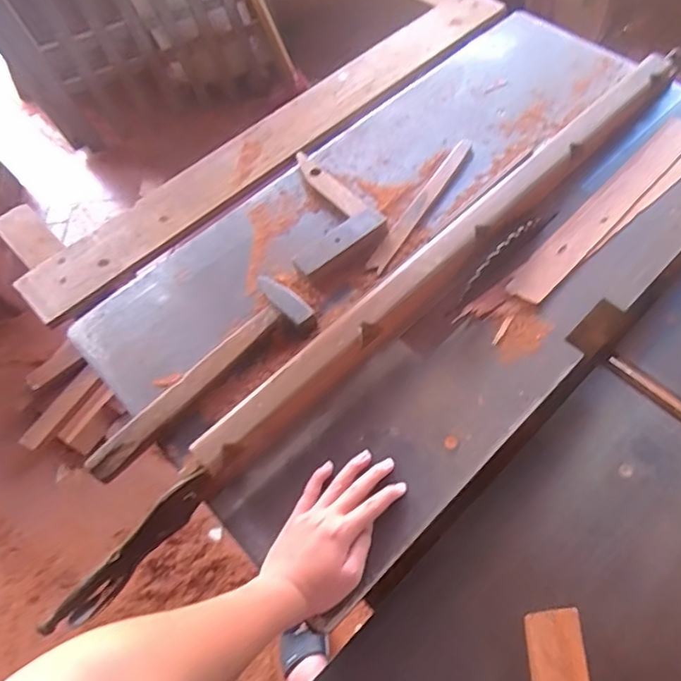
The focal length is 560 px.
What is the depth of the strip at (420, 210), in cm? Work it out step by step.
Edge pixels: (470, 140), (370, 270)
Actual size across the line of sight ~ 22.2 cm
Size in the image = sqrt((470 - 370)**2 + (270 - 140)**2) = 164 px
Depth = focal length * actual size / size in the image = 560 * 22.2 / 164 = 75.8 cm
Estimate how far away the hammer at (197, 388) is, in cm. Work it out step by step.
Edge pixels: (288, 286), (104, 483)
Actual size across the line of sight ~ 31.0 cm
Size in the image = sqrt((288 - 104)**2 + (483 - 286)**2) = 270 px
Depth = focal length * actual size / size in the image = 560 * 31.0 / 270 = 64.3 cm
